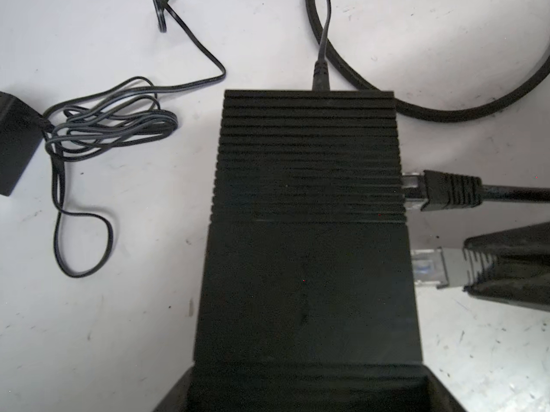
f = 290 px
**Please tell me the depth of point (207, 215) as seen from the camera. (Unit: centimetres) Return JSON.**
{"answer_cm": 16.9}

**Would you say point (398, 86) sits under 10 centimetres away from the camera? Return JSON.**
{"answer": false}

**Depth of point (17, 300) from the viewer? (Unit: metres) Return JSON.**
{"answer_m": 0.168}

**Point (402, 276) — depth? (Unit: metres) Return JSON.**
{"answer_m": 0.088}

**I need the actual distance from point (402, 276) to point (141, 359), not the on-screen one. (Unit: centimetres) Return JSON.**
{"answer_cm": 13.2}

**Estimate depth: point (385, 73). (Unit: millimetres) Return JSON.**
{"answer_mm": 184}

